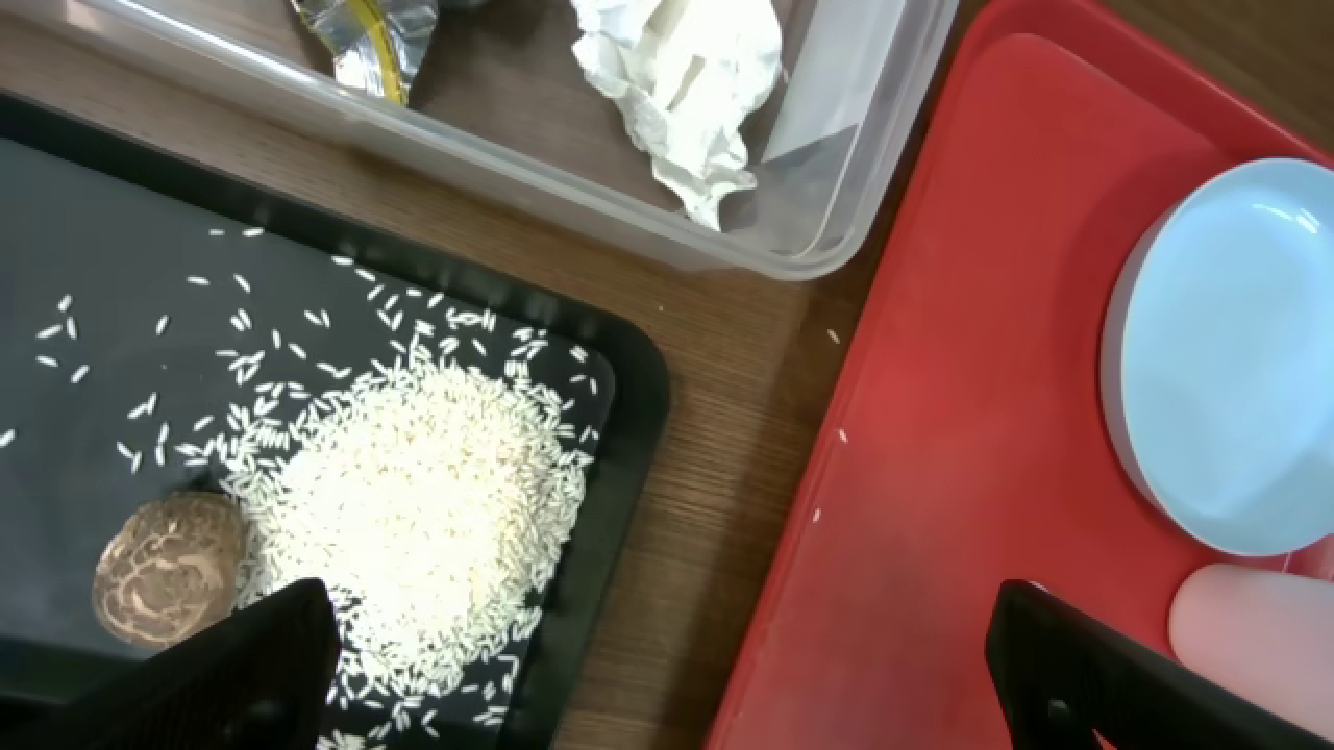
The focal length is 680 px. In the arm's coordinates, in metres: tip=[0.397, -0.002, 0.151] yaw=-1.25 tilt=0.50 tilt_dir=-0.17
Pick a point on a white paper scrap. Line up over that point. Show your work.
White paper scrap: pixel (678, 55)
Where the gripper would land: (558, 458)
Offset right in the picture: about 0.034 m
Offset up in the picture: about 0.135 m
Picture right, in the arm's axes = (cos(yaw), sin(yaw)) = (cos(-1.25), sin(-1.25)) = (0.315, -0.949)
Picture up, in the arm's axes = (-sin(yaw), cos(yaw)) = (0.949, 0.315)
Move = offset right * picture right + offset up * picture up = 0.034 * (0.315, -0.949) + 0.135 * (0.949, 0.315) = (0.139, 0.010) m
Goal = tip + move = (0.397, -0.002) + (0.139, 0.010) = (0.536, 0.008) m
Length of the move = sqrt(0.139^2 + 0.010^2) = 0.139 m
Already lined up (within 0.02 m)? 0.139 >= 0.02, so no
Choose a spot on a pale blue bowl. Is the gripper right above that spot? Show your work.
Pale blue bowl: pixel (1220, 315)
Where the gripper would land: (558, 458)
Offset right in the picture: about 0.318 m
Offset up in the picture: about 0.062 m
Picture right, in the arm's axes = (cos(yaw), sin(yaw)) = (cos(-1.25), sin(-1.25)) = (0.315, -0.949)
Picture up, in the arm's axes = (-sin(yaw), cos(yaw)) = (0.949, 0.315)
Move = offset right * picture right + offset up * picture up = 0.318 * (0.315, -0.949) + 0.062 * (0.949, 0.315) = (0.159, -0.282) m
Goal = tip + move = (0.397, -0.002) + (0.159, -0.282) = (0.556, -0.284) m
Length of the move = sqrt(0.159^2 + (-0.282)^2) = 0.324 m
Lined up (within 0.02 m)? 0.324 >= 0.02, so no
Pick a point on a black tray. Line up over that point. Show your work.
Black tray: pixel (48, 673)
Where the gripper would land: (558, 458)
Offset right in the picture: about -0.159 m
Offset up in the picture: about -0.065 m
Picture right, in the arm's axes = (cos(yaw), sin(yaw)) = (cos(-1.25), sin(-1.25)) = (0.315, -0.949)
Picture up, in the arm's axes = (-sin(yaw), cos(yaw)) = (0.949, 0.315)
Move = offset right * picture right + offset up * picture up = -0.159 * (0.315, -0.949) + (-0.065) * (0.949, 0.315) = (-0.112, 0.130) m
Goal = tip + move = (0.397, -0.002) + (-0.112, 0.130) = (0.285, 0.128) m
Length of the move = sqrt((-0.112)^2 + 0.130^2) = 0.172 m
Already lined up (within 0.02 m)? 0.172 >= 0.02, so no
